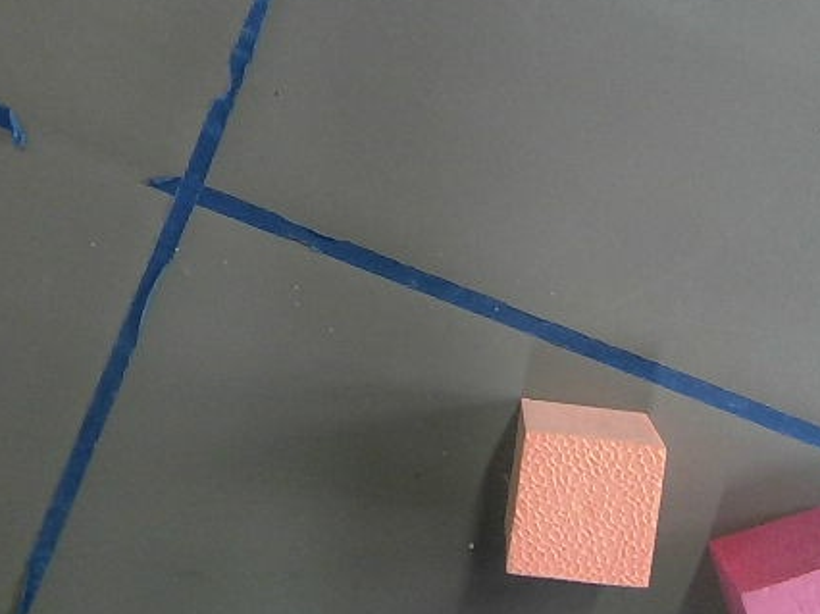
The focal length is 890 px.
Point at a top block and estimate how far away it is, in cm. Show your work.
Location: (588, 462)
Edges: (510, 485), (659, 503)
Apparent size = √((659 − 510)² + (503 − 485)²) = 150 px
Physical size ≈ 6.2 cm
Distance from the camera = focal length × physical size ÷ apparent size = 890 × 6.2 ÷ 150 = 36.8 cm
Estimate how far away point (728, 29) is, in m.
0.420
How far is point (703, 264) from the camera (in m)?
0.423
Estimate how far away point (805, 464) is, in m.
0.428
